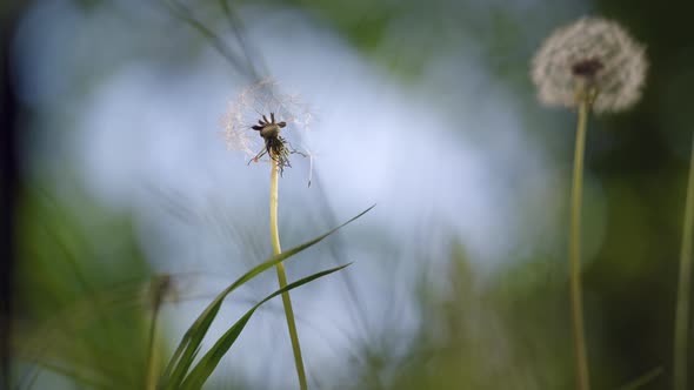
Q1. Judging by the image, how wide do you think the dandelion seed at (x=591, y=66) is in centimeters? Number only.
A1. 4.5

